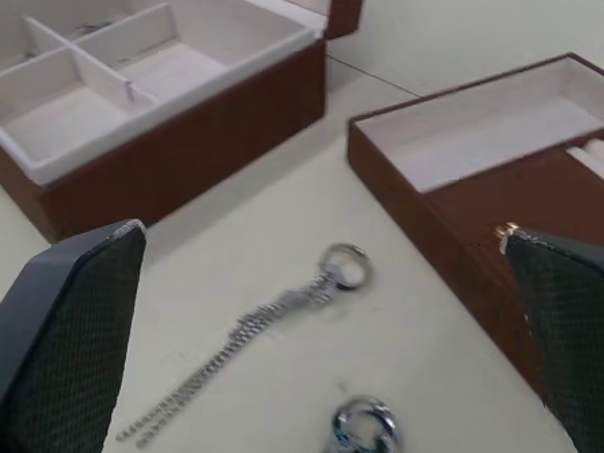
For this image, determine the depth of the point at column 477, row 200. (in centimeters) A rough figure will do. It's roughly 22 centimeters from the lens.
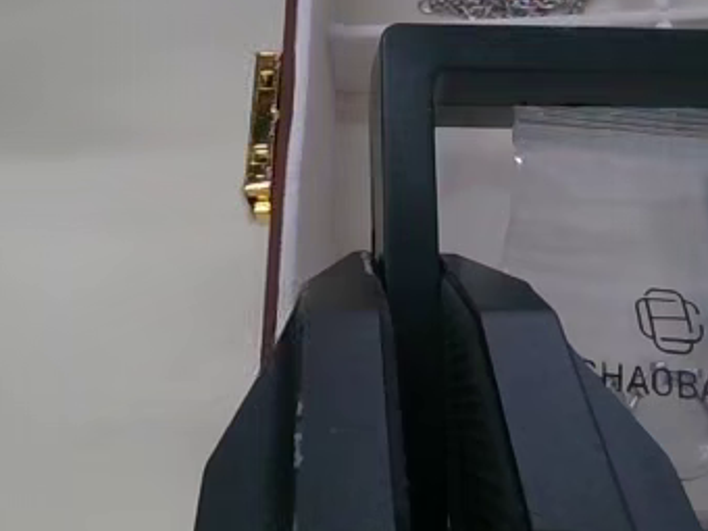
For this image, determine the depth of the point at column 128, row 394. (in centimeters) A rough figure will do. It's roughly 19 centimeters from the lens.
